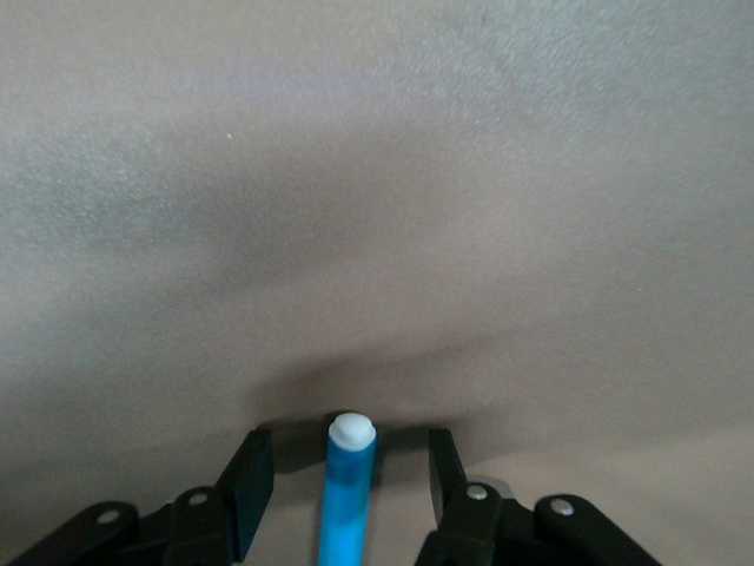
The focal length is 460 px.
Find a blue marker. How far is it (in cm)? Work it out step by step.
Pixel: (350, 500)
Edges: (322, 488), (369, 491)
Apparent size = √((369 − 322)² + (491 − 488)²) = 47 px
Real size ≈ 1.5 cm
Distance = focal length × real size ÷ apparent size = 460 × 1.5 ÷ 47 = 14.7 cm
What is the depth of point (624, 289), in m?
0.140
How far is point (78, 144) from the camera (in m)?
0.125
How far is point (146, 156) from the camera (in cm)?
12.6
